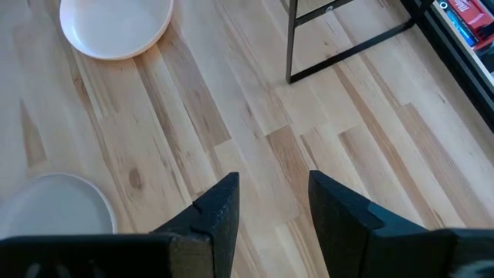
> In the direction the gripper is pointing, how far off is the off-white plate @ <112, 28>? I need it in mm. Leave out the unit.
351
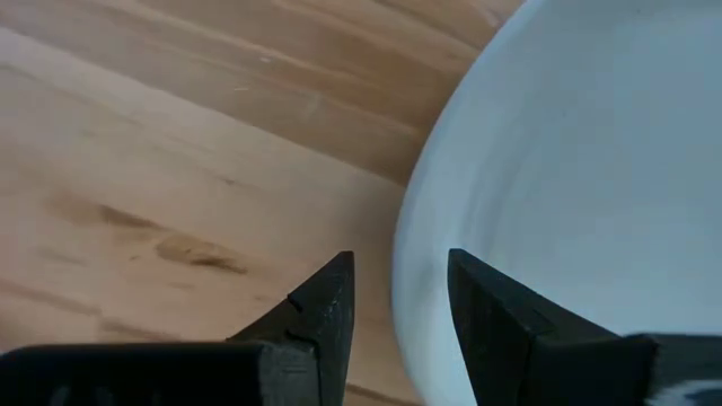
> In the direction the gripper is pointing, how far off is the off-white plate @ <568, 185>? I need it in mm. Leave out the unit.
14
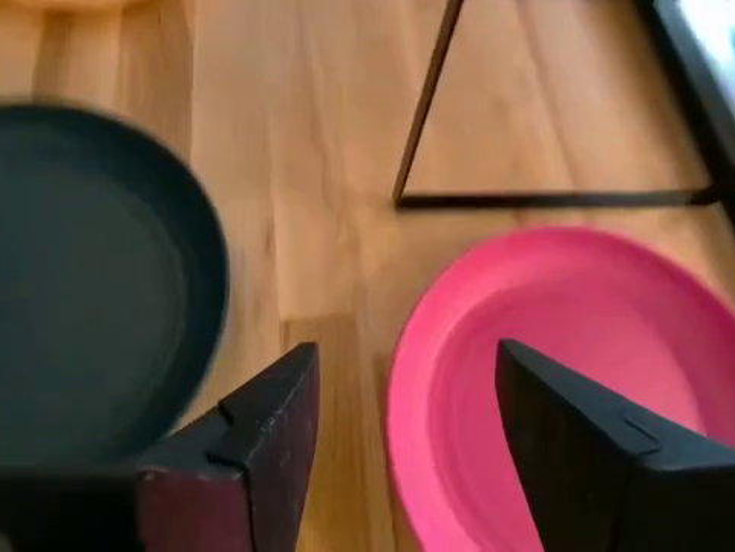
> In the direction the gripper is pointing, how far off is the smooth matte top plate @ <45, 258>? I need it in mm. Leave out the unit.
126
